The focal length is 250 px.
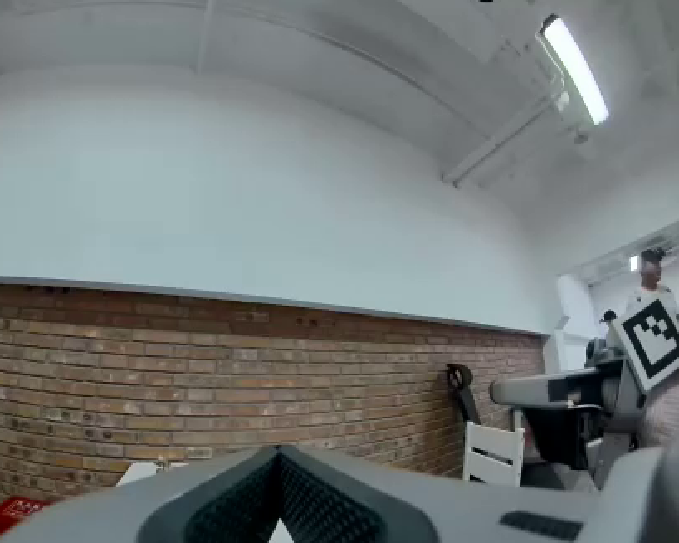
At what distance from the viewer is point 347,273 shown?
124.7 cm

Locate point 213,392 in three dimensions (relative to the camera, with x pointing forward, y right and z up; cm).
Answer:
(82.2, -48.4, -47.8)

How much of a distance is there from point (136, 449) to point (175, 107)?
1.76 metres

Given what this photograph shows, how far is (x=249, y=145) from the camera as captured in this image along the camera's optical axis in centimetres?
128.0

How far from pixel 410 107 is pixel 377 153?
616 mm

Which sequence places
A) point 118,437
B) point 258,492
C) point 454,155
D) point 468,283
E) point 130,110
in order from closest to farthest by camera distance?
point 258,492, point 118,437, point 130,110, point 468,283, point 454,155

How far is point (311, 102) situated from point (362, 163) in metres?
0.66

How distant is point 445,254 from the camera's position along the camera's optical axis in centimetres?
181.4

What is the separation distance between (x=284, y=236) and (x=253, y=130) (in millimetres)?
743

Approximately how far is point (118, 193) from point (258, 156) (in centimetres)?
72.7

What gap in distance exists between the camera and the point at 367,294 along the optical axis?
4.145 ft

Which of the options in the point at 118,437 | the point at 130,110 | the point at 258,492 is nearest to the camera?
the point at 258,492

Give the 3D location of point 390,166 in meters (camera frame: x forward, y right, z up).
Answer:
(1.908, 0.400, 0.782)

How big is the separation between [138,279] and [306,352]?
789 mm

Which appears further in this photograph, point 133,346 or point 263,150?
point 263,150

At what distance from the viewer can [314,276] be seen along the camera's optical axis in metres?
1.14

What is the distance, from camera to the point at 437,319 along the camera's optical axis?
1538 mm

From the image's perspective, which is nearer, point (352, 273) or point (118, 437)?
point (118, 437)

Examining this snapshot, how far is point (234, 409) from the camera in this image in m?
0.84

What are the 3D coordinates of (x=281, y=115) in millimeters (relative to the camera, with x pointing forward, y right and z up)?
(1538, -329, 1043)

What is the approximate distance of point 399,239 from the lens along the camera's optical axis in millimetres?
1574

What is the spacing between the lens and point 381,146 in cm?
197.7
